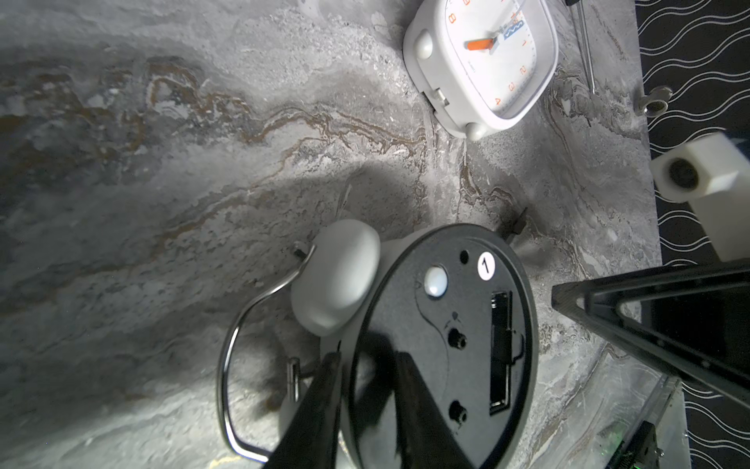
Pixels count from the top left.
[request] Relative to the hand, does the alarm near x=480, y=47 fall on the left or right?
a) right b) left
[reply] a
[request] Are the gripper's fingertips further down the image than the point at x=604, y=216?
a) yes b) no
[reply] a
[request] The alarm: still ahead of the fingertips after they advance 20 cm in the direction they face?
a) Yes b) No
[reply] b
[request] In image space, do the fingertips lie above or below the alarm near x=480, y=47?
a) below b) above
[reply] a
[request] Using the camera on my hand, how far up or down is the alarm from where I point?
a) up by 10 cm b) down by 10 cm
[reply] a
